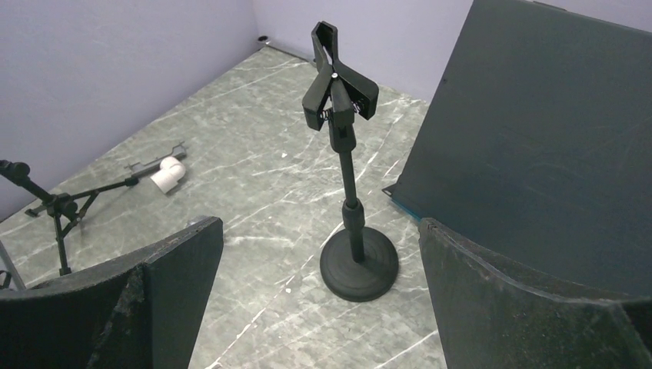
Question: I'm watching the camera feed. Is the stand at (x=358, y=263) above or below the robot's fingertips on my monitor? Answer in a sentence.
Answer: In the photo, the stand at (x=358, y=263) is below the robot's fingertips.

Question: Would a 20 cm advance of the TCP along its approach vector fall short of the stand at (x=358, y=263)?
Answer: no

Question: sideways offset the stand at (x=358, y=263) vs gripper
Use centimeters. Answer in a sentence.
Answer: Compared with the fingertips, the stand at (x=358, y=263) sits off to the side by 4.1 cm to the right.

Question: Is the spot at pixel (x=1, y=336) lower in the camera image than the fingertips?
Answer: Yes.

